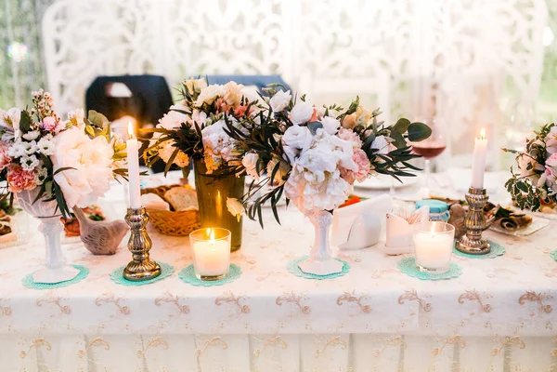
(1) Guess the length of the white flower bouquet at pixel (317, 152). Tell me briefly.
Solution: It's 0.36 m long.
(2) What is the true length of the gold candlestick holder at pixel (139, 247), not its size in pixels? Tell me briefly.
Solution: 0.15 m.
(3) ok so the wine glass at pixel (430, 152) and the white pillar candle at pixel (133, 169), which one is further away from the camera in this shot
Tell me briefly.
Solution: That's the wine glass.
